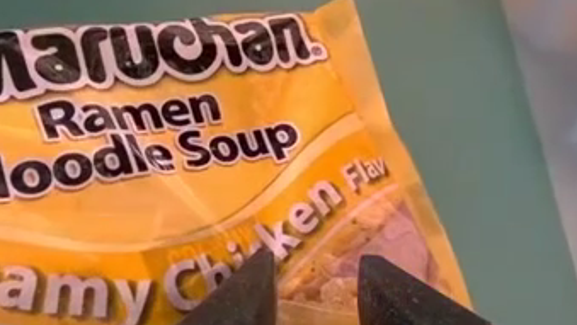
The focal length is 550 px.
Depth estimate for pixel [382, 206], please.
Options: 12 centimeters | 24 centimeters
12 centimeters
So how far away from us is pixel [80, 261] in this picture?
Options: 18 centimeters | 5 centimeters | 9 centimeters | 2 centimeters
9 centimeters
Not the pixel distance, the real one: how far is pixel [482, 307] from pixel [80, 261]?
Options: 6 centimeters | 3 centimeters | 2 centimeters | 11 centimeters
11 centimeters
